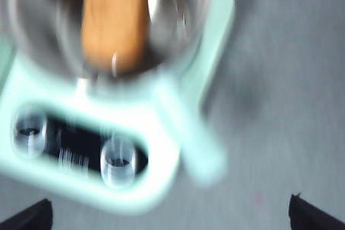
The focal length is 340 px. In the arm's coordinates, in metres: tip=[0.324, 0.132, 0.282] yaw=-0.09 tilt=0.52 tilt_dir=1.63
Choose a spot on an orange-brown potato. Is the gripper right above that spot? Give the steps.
Orange-brown potato: pixel (115, 8)
Going straight down, the gripper lands at: (188, 187)
Offset right in the picture ~ -0.051 m
Offset up in the picture ~ 0.133 m
Picture right, in the arm's axes = (cos(yaw), sin(yaw)) = (cos(-0.09), sin(-0.09)) = (0.996, -0.090)
Picture up, in the arm's axes = (-sin(yaw), cos(yaw)) = (0.090, 0.996)
Move = offset right * picture right + offset up * picture up = -0.051 * (0.996, -0.090) + 0.133 * (0.090, 0.996) = (-0.039, 0.137) m
New position = tip + move = (0.324, 0.132) + (-0.039, 0.137) = (0.285, 0.269) m
Distance to move = sqrt((-0.039)**2 + 0.137**2) = 0.142 m
Lined up (within 0.02 m)? 0.142 >= 0.02, so no
